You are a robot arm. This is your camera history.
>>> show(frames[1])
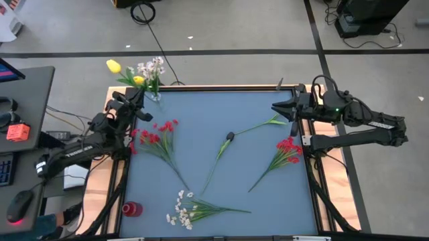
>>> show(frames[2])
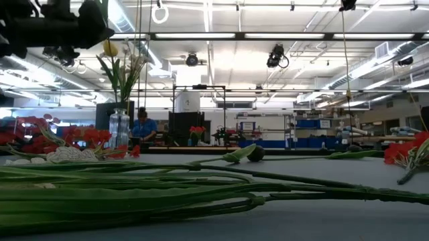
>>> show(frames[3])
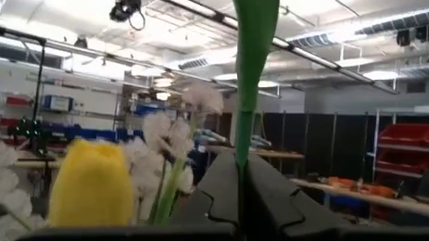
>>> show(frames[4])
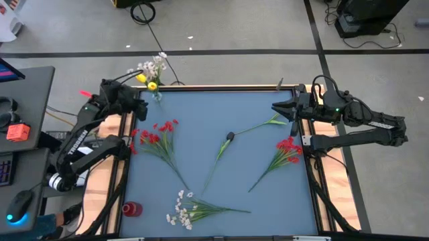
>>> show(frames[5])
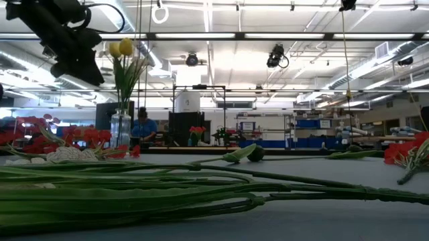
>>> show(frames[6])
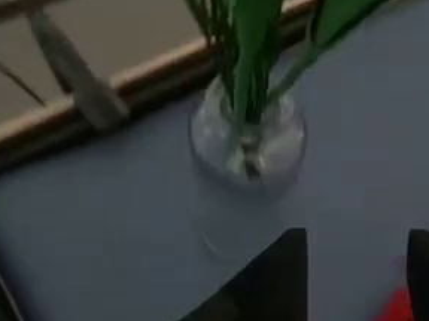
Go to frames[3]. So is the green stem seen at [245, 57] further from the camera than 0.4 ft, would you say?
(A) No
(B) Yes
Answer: A
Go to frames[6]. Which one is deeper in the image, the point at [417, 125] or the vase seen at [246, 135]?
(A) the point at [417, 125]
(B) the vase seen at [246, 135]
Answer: A
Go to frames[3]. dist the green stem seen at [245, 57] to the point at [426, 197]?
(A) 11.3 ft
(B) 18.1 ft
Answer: A
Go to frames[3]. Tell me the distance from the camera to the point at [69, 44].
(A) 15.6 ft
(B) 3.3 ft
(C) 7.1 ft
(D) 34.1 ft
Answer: A
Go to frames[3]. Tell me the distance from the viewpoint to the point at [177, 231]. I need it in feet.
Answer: 0.1 ft
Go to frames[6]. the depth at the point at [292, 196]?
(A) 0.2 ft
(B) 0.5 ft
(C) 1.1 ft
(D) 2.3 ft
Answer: C
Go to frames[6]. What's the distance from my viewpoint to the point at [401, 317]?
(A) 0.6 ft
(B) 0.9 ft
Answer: B
